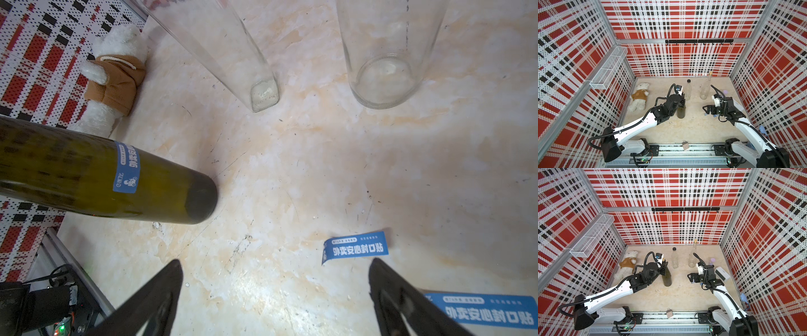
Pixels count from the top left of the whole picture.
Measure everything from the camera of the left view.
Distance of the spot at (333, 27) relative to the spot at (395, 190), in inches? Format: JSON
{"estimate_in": 9.4}
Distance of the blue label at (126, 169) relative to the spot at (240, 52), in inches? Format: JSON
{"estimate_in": 6.6}
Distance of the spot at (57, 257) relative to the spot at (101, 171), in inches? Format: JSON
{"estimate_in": 22.2}
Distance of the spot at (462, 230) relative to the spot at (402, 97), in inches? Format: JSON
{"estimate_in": 5.2}
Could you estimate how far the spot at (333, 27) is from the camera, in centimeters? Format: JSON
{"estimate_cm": 28.7}
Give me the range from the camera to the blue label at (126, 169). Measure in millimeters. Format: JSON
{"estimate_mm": 190}
